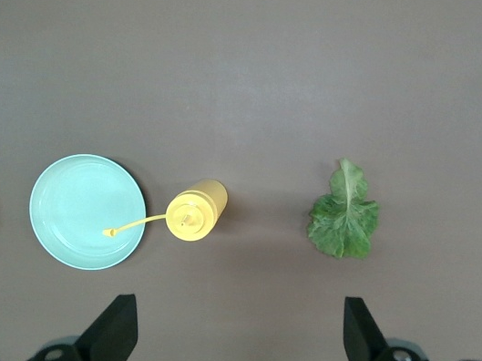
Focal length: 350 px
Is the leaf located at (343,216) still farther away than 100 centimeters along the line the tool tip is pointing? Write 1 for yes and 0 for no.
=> 0
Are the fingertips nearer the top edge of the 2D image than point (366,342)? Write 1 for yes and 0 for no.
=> 1
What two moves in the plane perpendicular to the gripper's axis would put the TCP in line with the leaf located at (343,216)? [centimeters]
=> 14.3 right, then 5.5 down
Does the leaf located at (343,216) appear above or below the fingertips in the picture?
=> above
